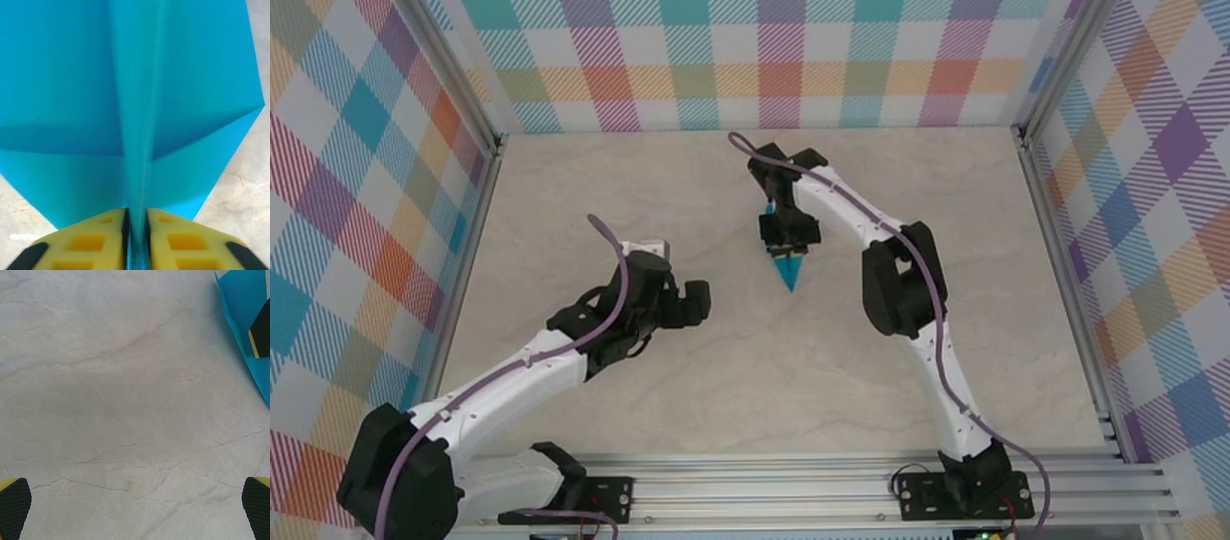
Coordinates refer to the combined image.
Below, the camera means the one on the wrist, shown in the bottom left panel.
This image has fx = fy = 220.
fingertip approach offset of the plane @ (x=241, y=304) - 9 inches
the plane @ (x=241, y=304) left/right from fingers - 5 inches to the right
